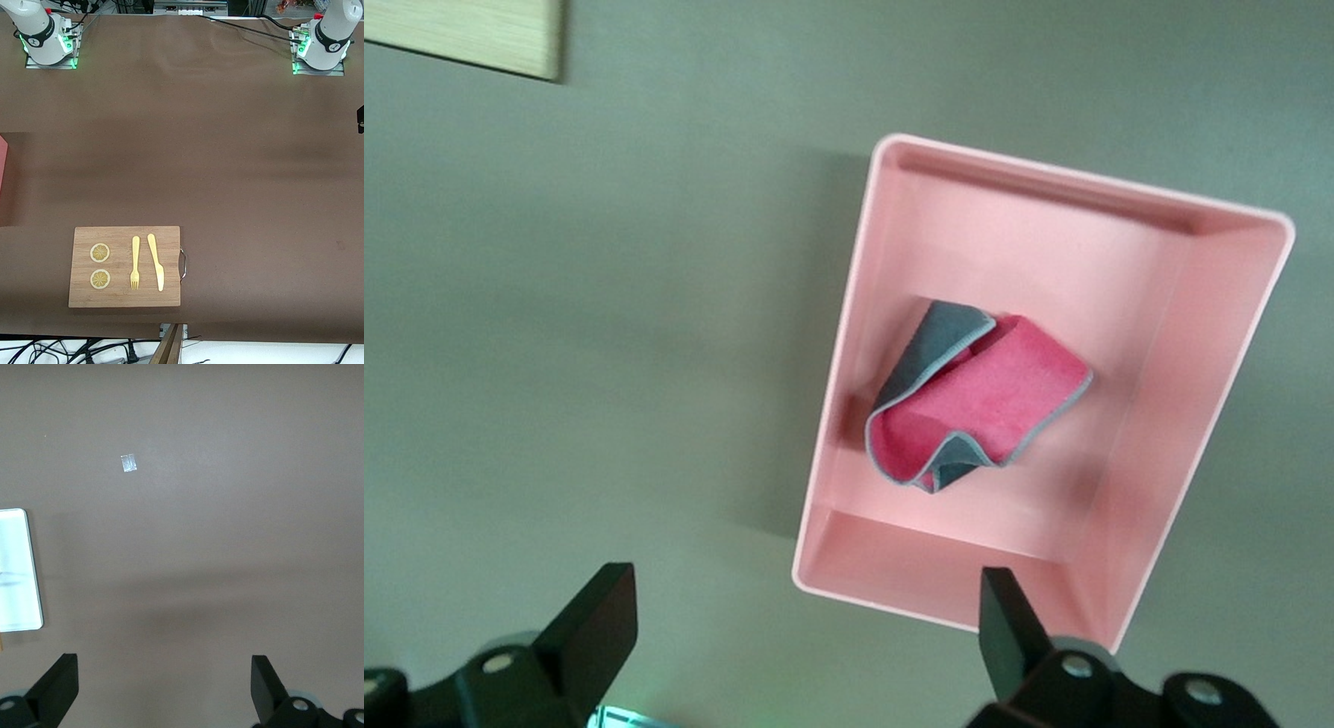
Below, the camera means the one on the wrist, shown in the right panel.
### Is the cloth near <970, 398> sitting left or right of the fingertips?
Right

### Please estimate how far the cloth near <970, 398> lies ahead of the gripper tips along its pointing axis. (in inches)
~11.2 inches

